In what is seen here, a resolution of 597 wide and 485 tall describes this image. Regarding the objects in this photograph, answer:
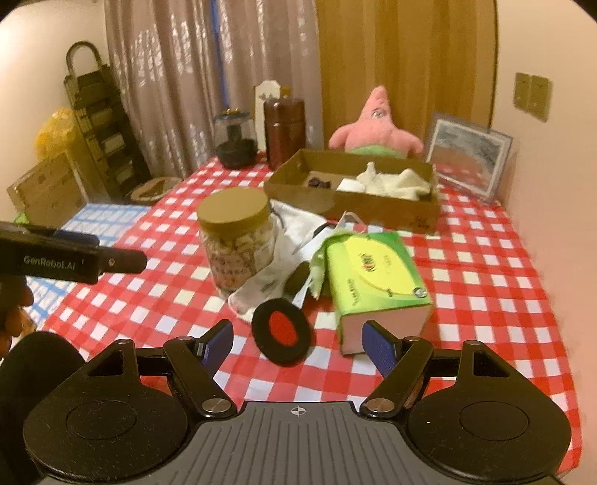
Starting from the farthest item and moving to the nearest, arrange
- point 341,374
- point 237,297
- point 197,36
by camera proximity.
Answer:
point 197,36 → point 237,297 → point 341,374

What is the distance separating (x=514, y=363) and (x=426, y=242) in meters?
0.260

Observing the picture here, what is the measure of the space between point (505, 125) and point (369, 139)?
37.5cm

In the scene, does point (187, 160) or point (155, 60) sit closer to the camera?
point (155, 60)

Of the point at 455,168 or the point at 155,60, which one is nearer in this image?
the point at 455,168

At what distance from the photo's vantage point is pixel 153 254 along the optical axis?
480 mm

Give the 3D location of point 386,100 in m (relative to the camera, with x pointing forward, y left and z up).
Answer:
(0.629, -0.235, 0.419)

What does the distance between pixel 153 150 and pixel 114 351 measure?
94.79 inches

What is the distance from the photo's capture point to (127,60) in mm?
1455

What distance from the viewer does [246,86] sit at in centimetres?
149.0

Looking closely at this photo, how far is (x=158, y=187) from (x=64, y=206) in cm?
87.0

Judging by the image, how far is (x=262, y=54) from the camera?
4.269ft

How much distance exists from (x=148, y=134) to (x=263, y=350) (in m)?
2.258

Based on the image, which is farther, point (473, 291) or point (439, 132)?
point (439, 132)

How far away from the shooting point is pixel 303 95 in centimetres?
144.5

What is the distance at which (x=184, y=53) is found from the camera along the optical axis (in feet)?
4.508

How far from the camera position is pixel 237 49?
132.7 cm

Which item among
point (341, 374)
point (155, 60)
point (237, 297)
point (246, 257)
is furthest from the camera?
point (155, 60)

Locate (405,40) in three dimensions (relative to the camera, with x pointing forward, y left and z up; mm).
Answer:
(525, -281, 571)

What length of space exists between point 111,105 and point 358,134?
7.358 ft

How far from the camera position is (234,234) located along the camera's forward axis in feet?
1.037

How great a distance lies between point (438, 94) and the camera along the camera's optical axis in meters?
0.597

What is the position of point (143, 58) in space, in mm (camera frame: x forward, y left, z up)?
(1413, 1134, 1464)
